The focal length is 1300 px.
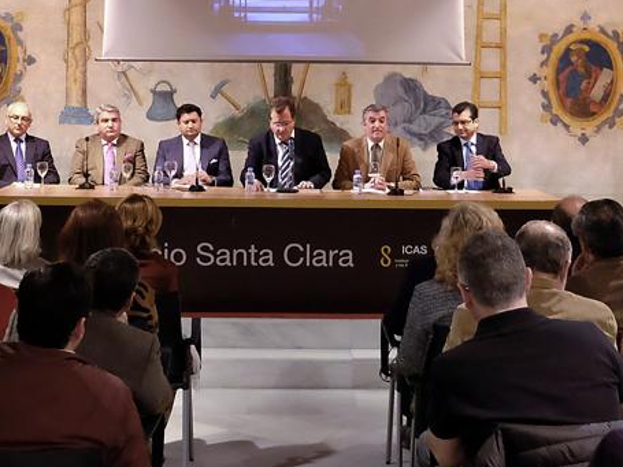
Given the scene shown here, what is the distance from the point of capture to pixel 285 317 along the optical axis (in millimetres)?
7405

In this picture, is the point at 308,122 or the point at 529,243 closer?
the point at 529,243

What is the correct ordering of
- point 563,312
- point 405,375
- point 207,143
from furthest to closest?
point 207,143, point 405,375, point 563,312

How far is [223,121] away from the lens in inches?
423

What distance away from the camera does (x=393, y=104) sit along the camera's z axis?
35.4 feet

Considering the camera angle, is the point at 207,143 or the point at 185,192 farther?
the point at 207,143

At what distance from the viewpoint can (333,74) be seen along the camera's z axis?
1075cm

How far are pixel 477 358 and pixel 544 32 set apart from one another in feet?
27.2

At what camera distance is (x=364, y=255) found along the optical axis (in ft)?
24.3

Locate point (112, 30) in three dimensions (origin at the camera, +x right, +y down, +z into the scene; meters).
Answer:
(-1.50, -1.53, 9.79)

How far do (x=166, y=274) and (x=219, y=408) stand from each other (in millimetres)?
1718

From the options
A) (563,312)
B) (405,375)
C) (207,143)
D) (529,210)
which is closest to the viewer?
(563,312)

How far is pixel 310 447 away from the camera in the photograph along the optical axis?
6046mm

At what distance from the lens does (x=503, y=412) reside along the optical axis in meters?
3.05

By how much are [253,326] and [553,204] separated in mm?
1868

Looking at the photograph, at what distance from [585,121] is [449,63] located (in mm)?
1683

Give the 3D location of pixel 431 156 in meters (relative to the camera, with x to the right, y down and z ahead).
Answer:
(1.00, -0.64, 10.84)

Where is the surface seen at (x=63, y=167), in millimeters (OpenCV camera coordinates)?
(-2045, -543, 10706)

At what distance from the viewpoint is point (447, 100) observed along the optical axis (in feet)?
35.6

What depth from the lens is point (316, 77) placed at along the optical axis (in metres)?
10.7

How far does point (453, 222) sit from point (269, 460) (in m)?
1.63

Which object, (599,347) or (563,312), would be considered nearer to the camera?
(599,347)

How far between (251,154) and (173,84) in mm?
2229
